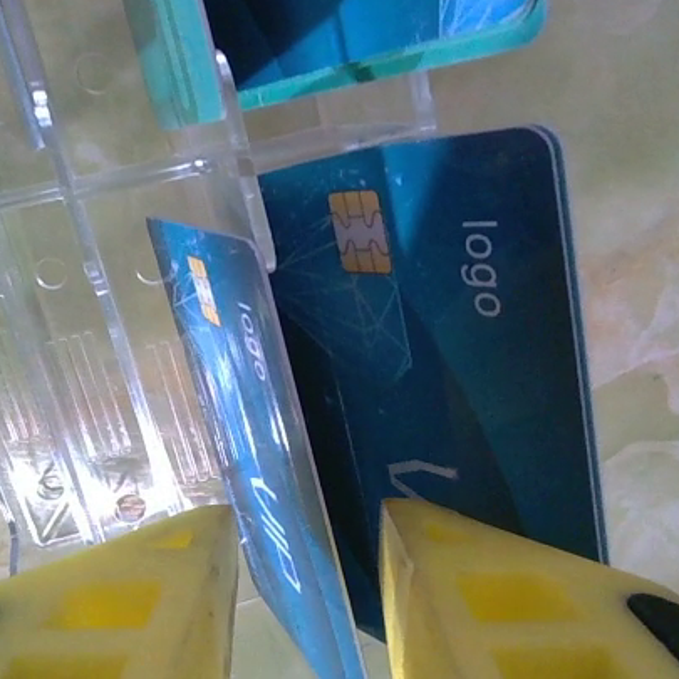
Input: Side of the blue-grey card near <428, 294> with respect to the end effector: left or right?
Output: right
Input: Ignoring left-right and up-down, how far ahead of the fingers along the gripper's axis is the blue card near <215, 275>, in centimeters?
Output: 1.8 centimeters
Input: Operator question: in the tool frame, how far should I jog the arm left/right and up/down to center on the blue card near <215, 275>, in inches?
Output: 0.5 inches to the left / 1.3 inches up
